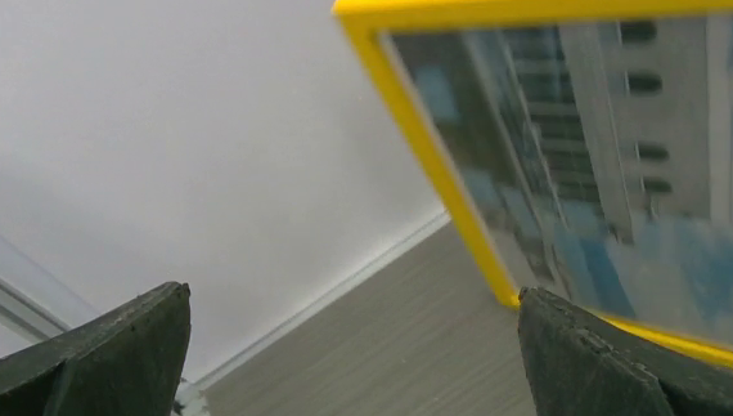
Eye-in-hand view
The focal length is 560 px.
Of the pair pixel (557,389) and pixel (144,129), the one farther out is pixel (144,129).
In this image, the depth of pixel (175,107) is roughly 24.5 in.
In camera coordinates, pixel (62,171) has a depth of 24.1 in.
The distance from the camera to pixel (225,102) is 25.2 in.
The distance from the camera to pixel (328,174) is 29.1 in.
The actual distance between pixel (62,171) and pixel (328,174) is close to 12.4 in.
